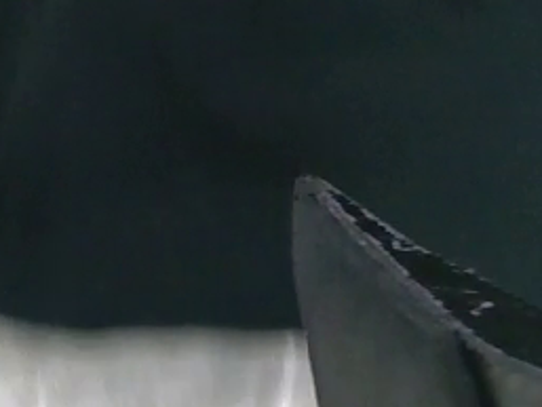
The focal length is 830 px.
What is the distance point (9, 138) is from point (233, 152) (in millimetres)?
60

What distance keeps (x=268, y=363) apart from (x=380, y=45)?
97mm

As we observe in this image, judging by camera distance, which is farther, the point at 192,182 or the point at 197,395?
the point at 197,395

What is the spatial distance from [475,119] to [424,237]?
3.7 cm

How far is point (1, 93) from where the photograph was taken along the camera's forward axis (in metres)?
0.205

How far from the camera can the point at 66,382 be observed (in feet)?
0.770

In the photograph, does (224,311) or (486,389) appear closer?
(486,389)

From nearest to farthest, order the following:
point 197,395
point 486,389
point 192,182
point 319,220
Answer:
1. point 486,389
2. point 319,220
3. point 192,182
4. point 197,395

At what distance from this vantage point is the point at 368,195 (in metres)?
0.243

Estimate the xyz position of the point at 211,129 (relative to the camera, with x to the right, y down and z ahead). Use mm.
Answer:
(-16, -20, 223)

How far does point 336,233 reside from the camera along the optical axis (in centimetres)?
12.5

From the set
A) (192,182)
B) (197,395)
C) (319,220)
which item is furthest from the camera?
(197,395)

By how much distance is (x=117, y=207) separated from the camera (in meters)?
0.220

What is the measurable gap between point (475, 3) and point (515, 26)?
0.014 m

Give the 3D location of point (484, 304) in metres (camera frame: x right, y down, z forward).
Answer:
(0.022, 0.011, 0.096)

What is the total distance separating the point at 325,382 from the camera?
0.134 meters

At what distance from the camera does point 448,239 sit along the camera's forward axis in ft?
0.829

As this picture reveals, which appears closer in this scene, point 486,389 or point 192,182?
point 486,389

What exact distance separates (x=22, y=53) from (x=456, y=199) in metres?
0.130

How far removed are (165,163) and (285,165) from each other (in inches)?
1.34

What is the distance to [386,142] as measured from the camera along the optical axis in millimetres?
240

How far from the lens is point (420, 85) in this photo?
240 millimetres

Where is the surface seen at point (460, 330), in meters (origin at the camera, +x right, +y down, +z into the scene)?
(0.018, 0.012, 0.087)
